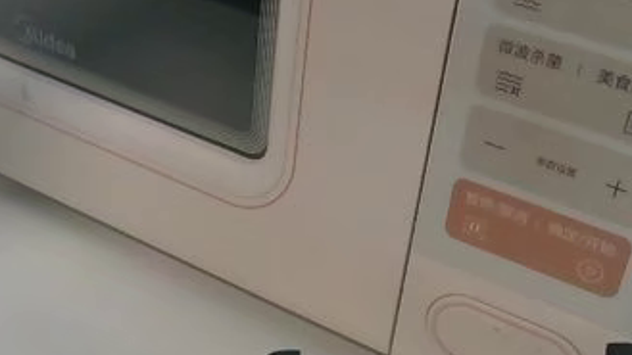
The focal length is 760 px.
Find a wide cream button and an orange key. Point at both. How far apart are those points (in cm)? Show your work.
Wide cream button: pixel (494, 348), depth ≈ 26.3 cm
Orange key: pixel (544, 248), depth ≈ 24.0 cm
Gap in the image plane ≈ 4.1 cm
Depth gap = 26.3 − 24.0 = 2.3 cm
Straight-line distance = √(gap in the image plane² + depth gap²) = √(4.1² + 2.3²) = 4.7 cm
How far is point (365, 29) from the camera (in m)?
0.24
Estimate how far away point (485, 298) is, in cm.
25.7
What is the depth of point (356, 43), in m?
0.24
